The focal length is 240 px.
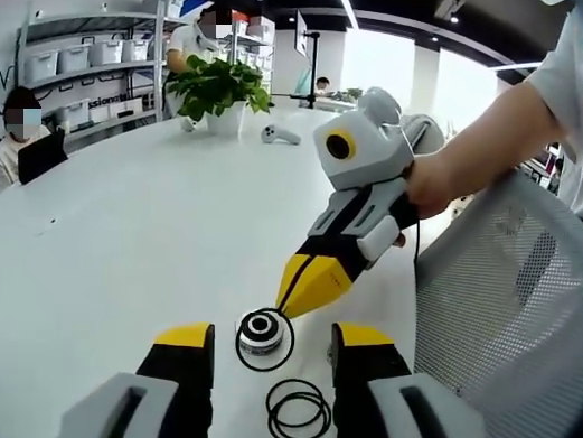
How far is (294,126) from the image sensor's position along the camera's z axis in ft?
3.351

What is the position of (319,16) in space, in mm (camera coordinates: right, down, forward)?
(665, -4437, 3764)

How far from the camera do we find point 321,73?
4552mm

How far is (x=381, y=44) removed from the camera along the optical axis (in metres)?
3.843

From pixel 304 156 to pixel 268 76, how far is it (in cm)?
423.7

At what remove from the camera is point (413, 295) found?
24.8 cm

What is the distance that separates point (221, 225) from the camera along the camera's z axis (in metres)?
0.332

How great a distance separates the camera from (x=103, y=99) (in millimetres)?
1738

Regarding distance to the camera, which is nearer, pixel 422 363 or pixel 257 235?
pixel 422 363

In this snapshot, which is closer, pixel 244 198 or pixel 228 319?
pixel 228 319

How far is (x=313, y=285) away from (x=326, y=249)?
3.1cm

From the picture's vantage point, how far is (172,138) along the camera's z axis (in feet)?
2.458

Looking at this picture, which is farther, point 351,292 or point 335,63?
point 335,63

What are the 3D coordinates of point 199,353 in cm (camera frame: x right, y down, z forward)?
(-3.5, 5.2, 7.7)

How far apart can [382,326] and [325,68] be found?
5524mm

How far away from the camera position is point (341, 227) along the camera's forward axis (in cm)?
19.2

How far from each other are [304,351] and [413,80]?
219.09 inches

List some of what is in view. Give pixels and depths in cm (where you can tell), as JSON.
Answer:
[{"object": "mesh chair", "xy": [522, 281]}, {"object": "wheel", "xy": [262, 332], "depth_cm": 17.6}]
